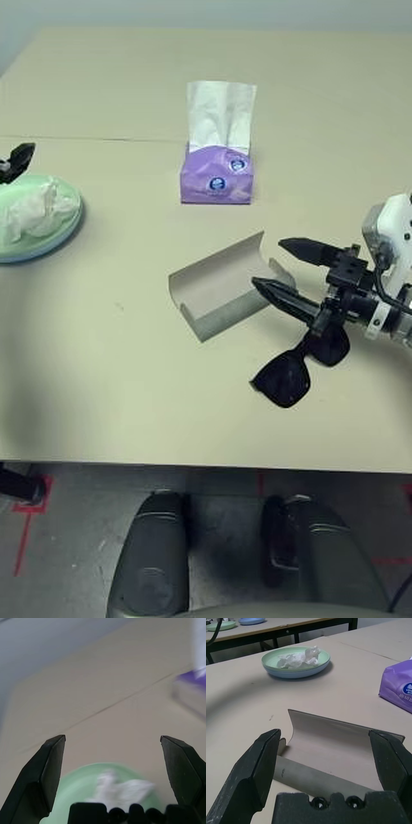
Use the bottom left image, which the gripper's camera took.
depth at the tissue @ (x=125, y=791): 23.0 cm
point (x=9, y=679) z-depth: 127.4 cm
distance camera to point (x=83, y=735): 39.9 cm
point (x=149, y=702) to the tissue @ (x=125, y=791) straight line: 23.1 cm
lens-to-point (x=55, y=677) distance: 74.7 cm
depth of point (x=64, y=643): 124.2 cm
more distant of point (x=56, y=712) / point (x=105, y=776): Point (x=56, y=712)
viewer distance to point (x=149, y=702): 39.6 cm
